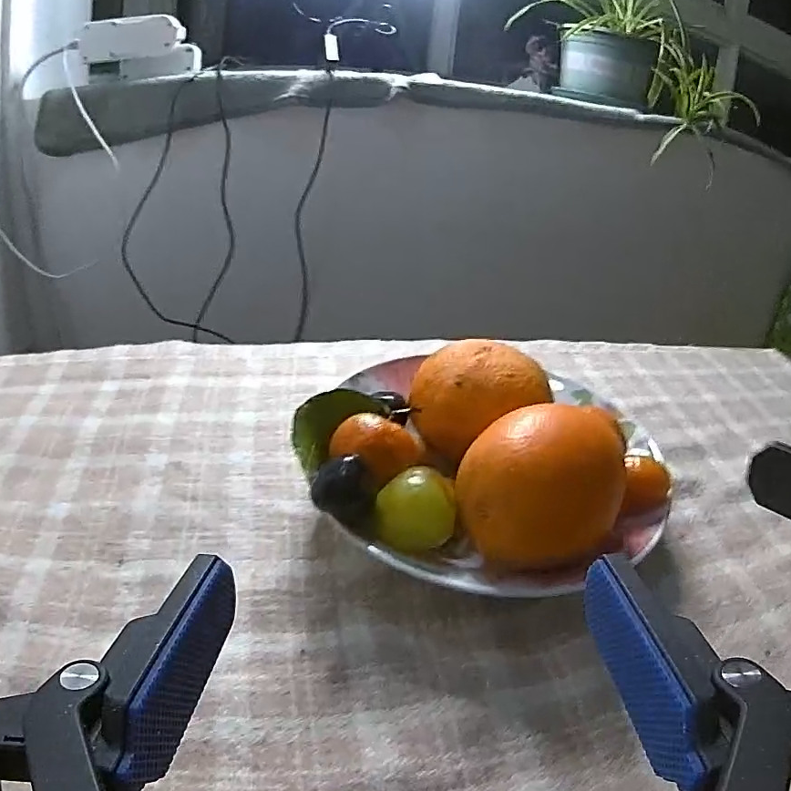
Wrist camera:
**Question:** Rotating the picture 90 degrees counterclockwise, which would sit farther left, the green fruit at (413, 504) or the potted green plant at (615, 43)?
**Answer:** The potted green plant

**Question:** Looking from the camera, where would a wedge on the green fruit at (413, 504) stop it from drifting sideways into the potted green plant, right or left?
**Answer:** Right

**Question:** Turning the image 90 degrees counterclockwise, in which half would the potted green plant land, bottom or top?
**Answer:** Top

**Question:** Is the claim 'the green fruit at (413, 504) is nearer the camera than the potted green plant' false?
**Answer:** No

